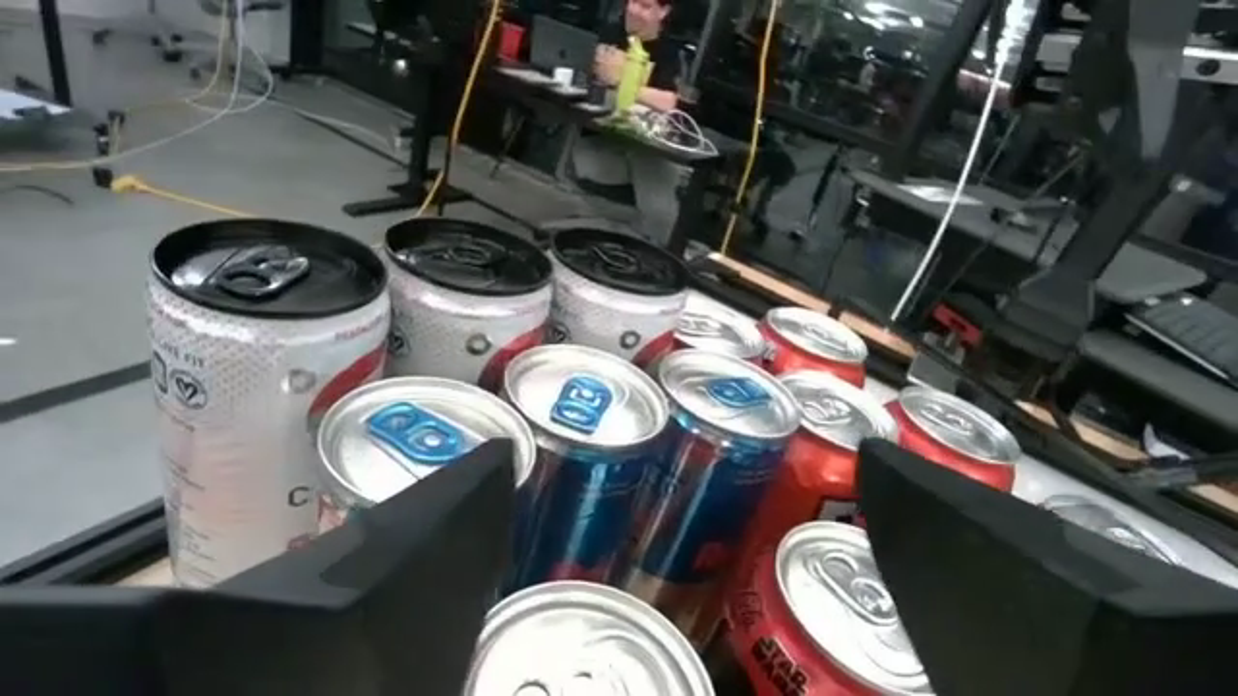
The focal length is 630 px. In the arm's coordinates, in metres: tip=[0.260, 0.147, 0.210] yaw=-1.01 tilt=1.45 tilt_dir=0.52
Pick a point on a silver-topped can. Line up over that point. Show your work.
Silver-topped can: at (579, 648)
Where the gripper would land: (600, 661)
Gap right in the image ~ -0.005 m
Gap up in the image ~ 0.002 m
Image right, in the arm's axes = (cos(yaw), sin(yaw)) = (cos(-1.01), sin(-1.01)) = (0.532, -0.847)
Image up, in the arm's axes = (-sin(yaw), cos(yaw)) = (0.847, 0.532)
Move = gap right * image right + gap up * image up = -0.005 * (0.532, -0.847) + 0.002 * (0.847, 0.532) = (-0.001, 0.005) m
New position = tip + move = (0.260, 0.147) + (-0.001, 0.005) = (0.259, 0.152) m
Distance to move = sqrt((-0.001)**2 + 0.005**2) = 0.005 m
Lined up to begin with (within 0.02 m)? 0.005 < 0.02, so yes
